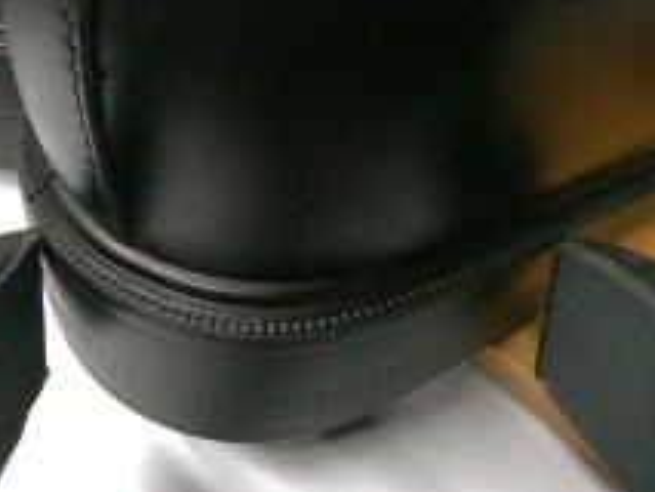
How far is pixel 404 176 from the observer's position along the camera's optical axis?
0.077 metres

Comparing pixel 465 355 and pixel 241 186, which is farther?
pixel 465 355

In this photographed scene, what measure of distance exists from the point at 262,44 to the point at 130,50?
0.014 m

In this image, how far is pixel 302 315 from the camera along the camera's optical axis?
81mm

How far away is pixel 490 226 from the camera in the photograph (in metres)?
0.090

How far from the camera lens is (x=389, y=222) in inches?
3.07

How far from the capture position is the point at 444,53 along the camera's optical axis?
0.076 meters

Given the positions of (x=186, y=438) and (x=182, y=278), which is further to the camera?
(x=186, y=438)

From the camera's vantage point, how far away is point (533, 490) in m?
0.125

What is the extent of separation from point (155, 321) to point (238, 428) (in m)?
0.022

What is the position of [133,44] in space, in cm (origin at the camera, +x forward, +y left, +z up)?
(5.8, 1.8, 1.8)

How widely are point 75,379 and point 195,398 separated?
5.4cm

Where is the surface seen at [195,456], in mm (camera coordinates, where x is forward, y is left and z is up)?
(124, 25, -39)

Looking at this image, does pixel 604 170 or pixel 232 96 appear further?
pixel 604 170

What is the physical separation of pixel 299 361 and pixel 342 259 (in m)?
0.014

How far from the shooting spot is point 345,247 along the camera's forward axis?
0.079 meters

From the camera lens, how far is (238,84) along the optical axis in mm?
60

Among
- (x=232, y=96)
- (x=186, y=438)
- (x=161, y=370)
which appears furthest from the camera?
(x=186, y=438)

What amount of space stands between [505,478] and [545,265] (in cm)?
4.6

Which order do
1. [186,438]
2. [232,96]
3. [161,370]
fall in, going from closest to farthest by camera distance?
[232,96]
[161,370]
[186,438]

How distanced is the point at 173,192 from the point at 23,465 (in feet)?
0.270

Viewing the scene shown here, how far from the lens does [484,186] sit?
8.2 cm

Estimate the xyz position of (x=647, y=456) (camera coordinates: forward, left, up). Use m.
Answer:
(0.082, -0.035, -0.024)
